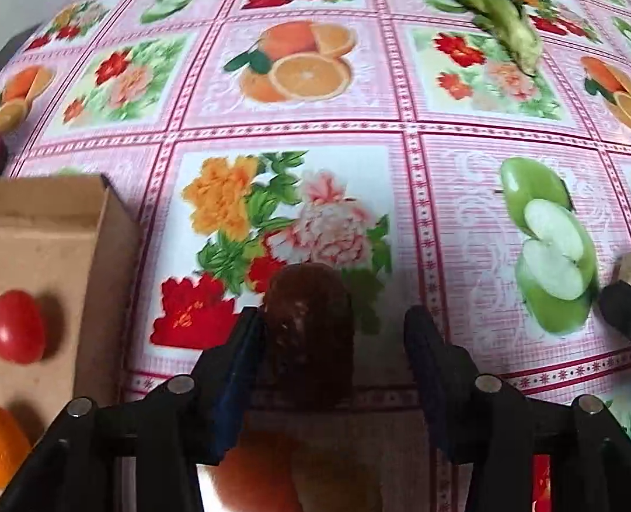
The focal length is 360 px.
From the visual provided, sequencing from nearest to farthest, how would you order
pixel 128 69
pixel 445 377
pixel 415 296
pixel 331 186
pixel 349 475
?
1. pixel 445 377
2. pixel 349 475
3. pixel 415 296
4. pixel 331 186
5. pixel 128 69

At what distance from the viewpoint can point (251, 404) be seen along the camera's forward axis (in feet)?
0.389

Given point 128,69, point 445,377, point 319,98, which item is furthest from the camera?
point 128,69

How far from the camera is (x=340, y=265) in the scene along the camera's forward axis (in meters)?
0.138

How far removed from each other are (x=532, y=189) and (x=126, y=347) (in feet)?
0.633

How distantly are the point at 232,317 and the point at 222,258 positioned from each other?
25mm

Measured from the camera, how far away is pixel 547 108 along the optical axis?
17.1 cm

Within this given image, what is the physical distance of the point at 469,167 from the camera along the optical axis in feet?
0.504

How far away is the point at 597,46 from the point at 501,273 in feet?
0.903

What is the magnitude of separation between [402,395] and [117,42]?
313mm

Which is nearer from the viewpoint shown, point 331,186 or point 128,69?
point 331,186

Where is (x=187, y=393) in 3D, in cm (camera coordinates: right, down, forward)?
(-3.1, 3.3, 7.8)

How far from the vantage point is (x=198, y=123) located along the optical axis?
174 mm

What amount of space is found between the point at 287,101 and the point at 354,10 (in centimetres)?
11.5

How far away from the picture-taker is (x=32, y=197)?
12.1 centimetres

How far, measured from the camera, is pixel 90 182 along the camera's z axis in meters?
0.113

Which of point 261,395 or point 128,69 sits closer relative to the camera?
point 261,395

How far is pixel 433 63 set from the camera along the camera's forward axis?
0.187 meters

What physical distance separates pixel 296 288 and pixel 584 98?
0.751ft

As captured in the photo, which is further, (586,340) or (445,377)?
(586,340)

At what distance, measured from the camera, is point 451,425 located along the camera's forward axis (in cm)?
7.1

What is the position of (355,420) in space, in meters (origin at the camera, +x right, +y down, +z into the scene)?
(0.013, 0.057, 0.115)

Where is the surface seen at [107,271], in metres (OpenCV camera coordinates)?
(-0.075, 0.007, 0.114)
